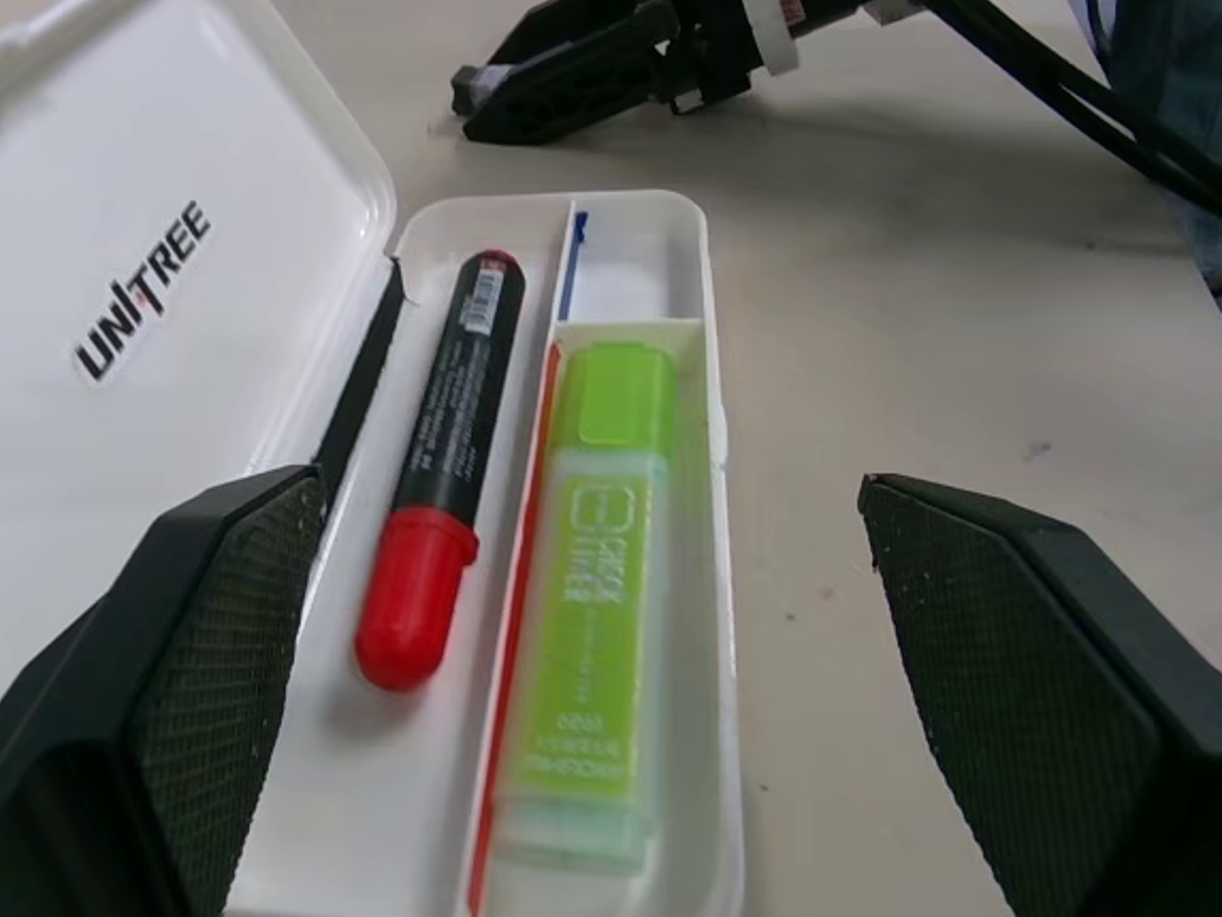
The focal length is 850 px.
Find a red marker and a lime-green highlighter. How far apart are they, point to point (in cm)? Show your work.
Red marker: at (427, 544), depth ≈ 16.1 cm
Lime-green highlighter: at (579, 768), depth ≈ 12.7 cm
Difference in the image plane ≈ 4.1 cm
Depth difference = 16.1 − 12.7 = 3.4 cm
Total distance = √(difference in the image plane² + depth difference²) = √(4.1² + 3.4²) = 5.3 cm
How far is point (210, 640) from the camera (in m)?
0.068
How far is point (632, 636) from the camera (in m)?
0.141
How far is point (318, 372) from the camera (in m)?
0.200
